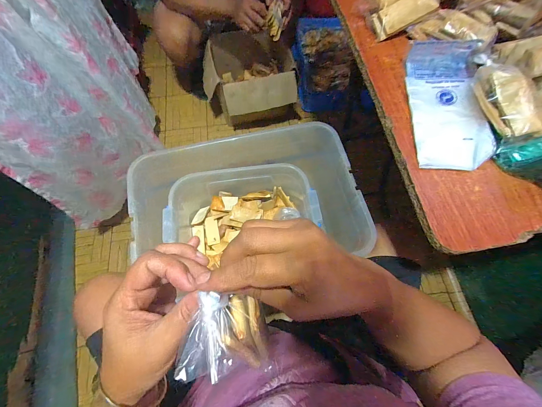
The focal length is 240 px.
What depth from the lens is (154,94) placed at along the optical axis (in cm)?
125.8

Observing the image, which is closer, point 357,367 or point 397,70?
point 357,367

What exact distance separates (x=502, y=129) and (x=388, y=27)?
0.771 ft

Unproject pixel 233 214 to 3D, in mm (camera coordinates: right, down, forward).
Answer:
(-100, 28, 655)

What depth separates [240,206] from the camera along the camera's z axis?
0.66m

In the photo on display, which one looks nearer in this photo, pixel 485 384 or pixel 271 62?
pixel 485 384

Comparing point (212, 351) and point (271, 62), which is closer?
point (212, 351)

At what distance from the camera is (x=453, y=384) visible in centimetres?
22.7

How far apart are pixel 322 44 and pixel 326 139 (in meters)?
0.94

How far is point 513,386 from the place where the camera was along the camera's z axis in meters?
0.21

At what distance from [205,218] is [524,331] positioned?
85.5 cm

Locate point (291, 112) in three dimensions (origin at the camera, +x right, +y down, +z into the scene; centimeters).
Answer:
(10.0, -45.4, 121.7)

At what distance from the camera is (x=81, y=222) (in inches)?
31.79

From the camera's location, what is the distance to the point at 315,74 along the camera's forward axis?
1316 mm

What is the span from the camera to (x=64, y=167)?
63.9cm

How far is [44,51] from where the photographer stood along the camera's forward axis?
572 millimetres

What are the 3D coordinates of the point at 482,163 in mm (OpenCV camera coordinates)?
(282, -53, 324)

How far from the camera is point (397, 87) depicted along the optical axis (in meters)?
0.38

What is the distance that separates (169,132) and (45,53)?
1.989ft

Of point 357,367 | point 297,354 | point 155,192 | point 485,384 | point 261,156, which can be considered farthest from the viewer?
point 261,156

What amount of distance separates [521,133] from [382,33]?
25.3 cm

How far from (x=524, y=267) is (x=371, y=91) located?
0.49m

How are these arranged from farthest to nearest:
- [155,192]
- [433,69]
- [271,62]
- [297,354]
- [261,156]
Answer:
1. [271,62]
2. [261,156]
3. [155,192]
4. [433,69]
5. [297,354]
